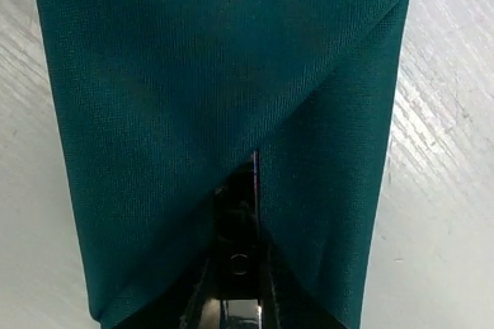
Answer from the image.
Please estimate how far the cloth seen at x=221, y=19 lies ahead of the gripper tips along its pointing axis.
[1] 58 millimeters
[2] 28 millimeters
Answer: 2
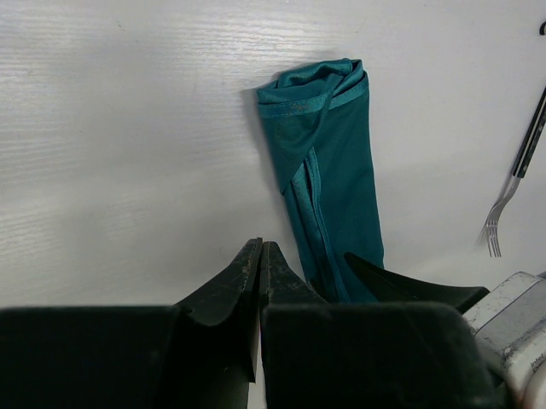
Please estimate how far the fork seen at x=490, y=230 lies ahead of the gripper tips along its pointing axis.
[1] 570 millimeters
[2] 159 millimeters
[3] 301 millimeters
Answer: 2
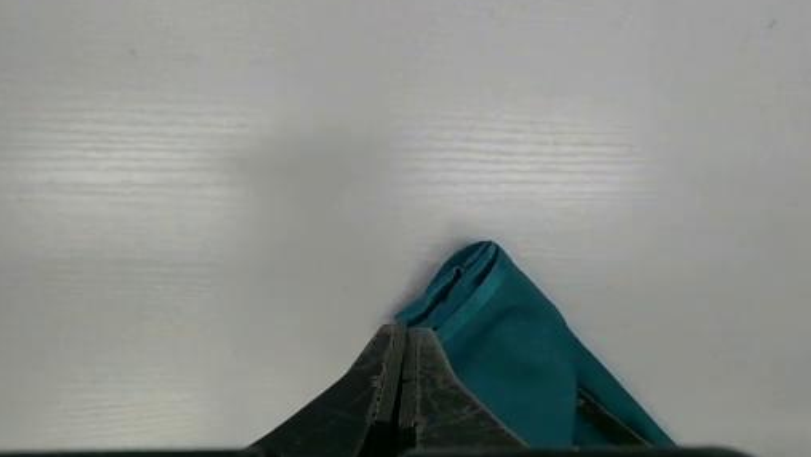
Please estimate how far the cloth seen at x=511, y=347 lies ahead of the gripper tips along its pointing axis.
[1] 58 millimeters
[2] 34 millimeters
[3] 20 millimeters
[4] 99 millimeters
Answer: 4
